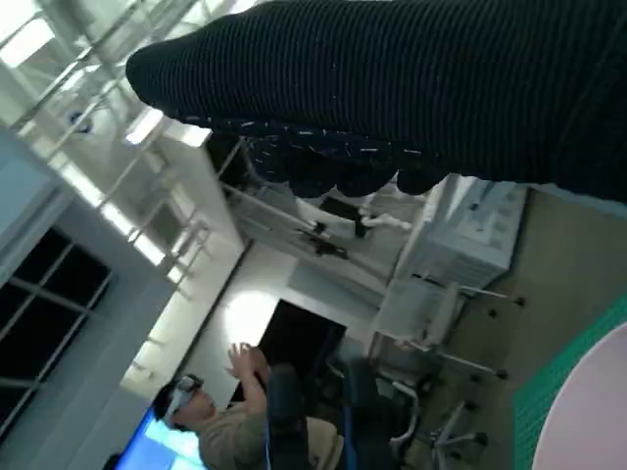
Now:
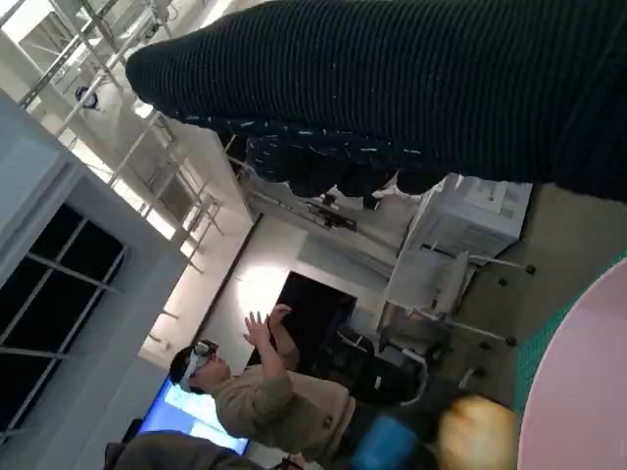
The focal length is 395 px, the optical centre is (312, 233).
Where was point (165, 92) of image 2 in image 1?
on the gripper
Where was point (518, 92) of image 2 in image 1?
on the gripper
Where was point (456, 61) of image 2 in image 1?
on the gripper
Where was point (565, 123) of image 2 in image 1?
on the gripper
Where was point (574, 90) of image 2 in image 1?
on the gripper
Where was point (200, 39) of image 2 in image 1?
on the gripper
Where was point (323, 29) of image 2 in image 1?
moved
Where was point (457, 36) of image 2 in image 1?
on the gripper
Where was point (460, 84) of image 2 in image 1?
on the gripper
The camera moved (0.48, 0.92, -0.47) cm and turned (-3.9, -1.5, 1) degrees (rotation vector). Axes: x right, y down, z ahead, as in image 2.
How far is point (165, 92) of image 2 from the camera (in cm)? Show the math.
In image 1: it moves with the camera, so can't triangulate
Estimated depth ≈ 9.9 cm
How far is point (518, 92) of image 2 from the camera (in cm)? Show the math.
In image 1: it moves with the camera, so can't triangulate
Estimated depth ≈ 7.1 cm
